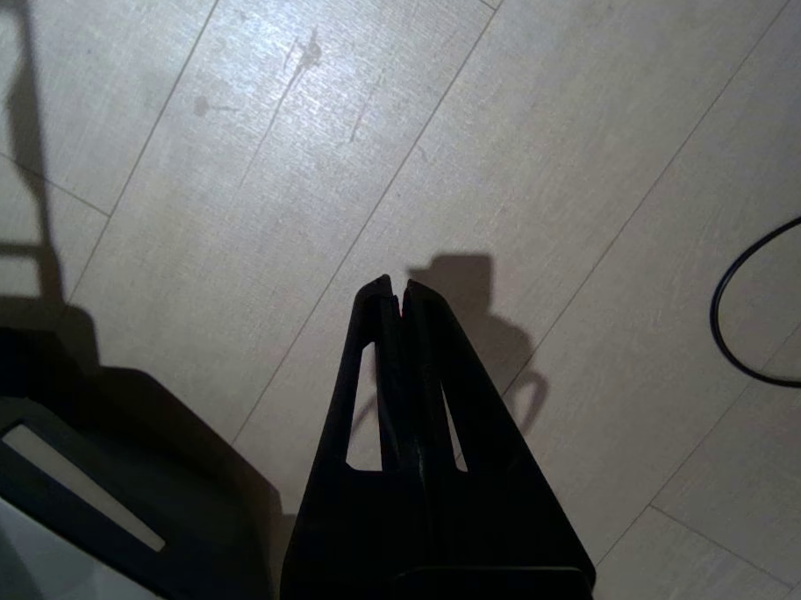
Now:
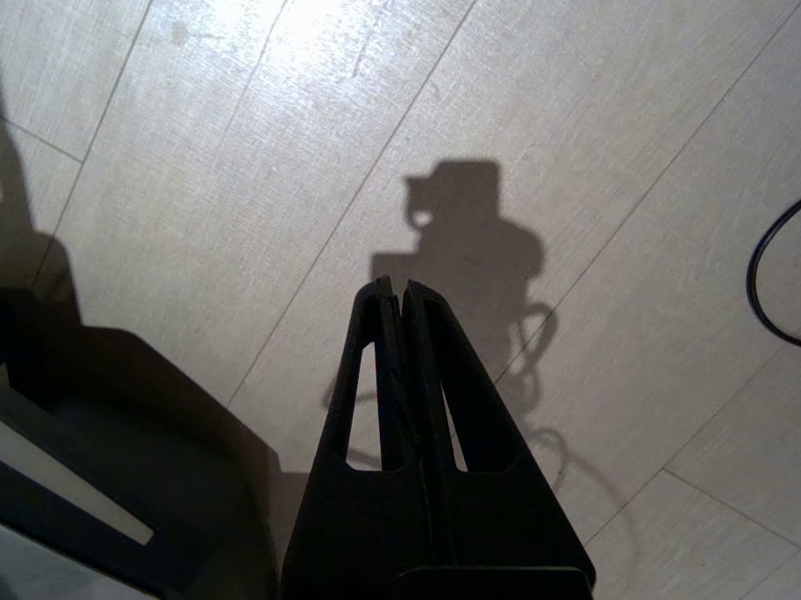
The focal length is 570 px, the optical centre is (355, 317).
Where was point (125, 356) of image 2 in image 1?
[138, 396]
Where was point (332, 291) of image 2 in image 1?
[332, 333]
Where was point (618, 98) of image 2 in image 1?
[582, 159]
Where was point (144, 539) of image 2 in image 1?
[157, 547]
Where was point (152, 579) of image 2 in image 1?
[163, 582]
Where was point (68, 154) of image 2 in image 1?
[98, 209]
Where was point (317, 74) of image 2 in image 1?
[319, 139]
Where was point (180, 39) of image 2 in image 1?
[201, 110]
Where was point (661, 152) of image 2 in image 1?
[622, 205]
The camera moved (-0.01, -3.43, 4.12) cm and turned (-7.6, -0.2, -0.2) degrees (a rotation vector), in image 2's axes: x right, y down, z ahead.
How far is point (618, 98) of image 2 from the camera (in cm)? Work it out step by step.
Match in image 1: (582, 159)
Lens distortion: small
With the camera's turn undone = (582, 159) rotated by (7.6, 0.2, 0.2) degrees = (596, 75)
Shift in y = 75 - 98 = -23 px
Pixels from centre = 75 - 317 = -242 px
Depth = (focal length * move down - pixels from centre * move ahead) / shift = (570 * (-3.43) - (-242) * 4.12) / (-23) = (-1955.1 - (-997.04)) / (-23) = -958.06 / (-23) = 41.7 cm
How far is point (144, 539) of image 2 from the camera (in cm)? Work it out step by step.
Match in image 1: (157, 547)
Lens distortion: small
With the camera's turn undone = (157, 547) rotated by (7.6, 0.2, 0.2) degrees = (167, 462)
Shift in y = 462 - 539 = -77 px
Pixels from centre = 462 - 317 = 145 px
Depth = (focal length * move down - pixels from centre * move ahead) / shift = (570 * (-3.43) - 145 * 4.12) / (-77) = (-1955.1 - 597.4) / (-77) = -2552.5 / (-77) = 33.1 cm
